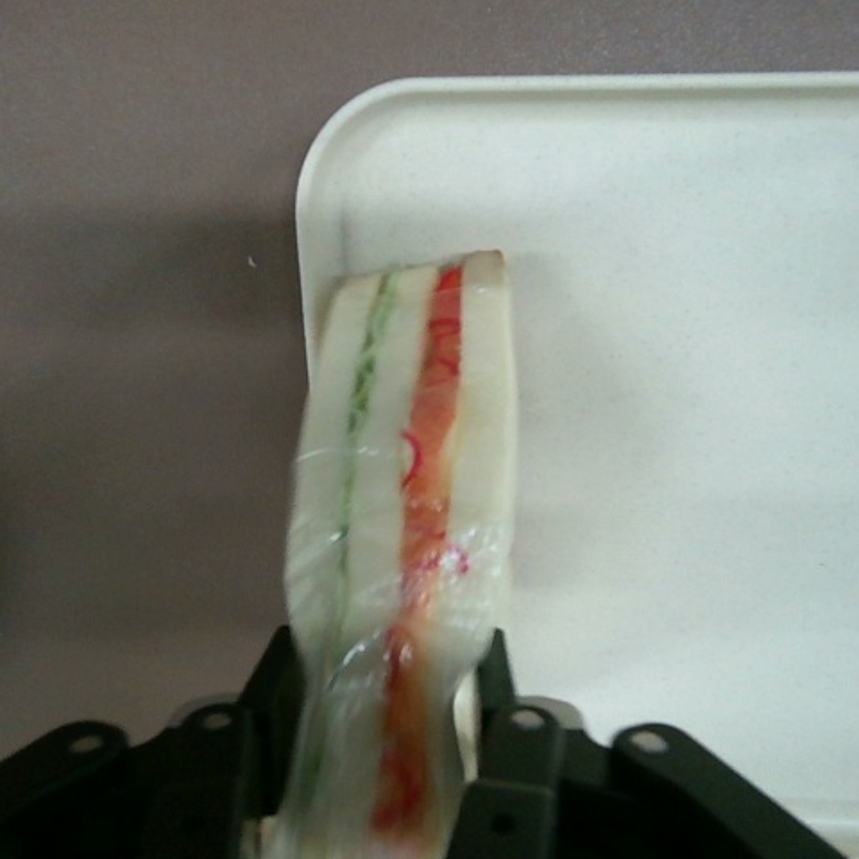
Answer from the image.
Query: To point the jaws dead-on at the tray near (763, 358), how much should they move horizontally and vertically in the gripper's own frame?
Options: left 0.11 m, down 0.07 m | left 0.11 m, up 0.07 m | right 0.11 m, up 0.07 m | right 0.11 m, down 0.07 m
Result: right 0.11 m, up 0.07 m
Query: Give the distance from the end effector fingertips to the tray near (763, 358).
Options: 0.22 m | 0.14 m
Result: 0.14 m
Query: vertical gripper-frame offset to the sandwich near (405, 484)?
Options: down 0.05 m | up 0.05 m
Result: up 0.05 m
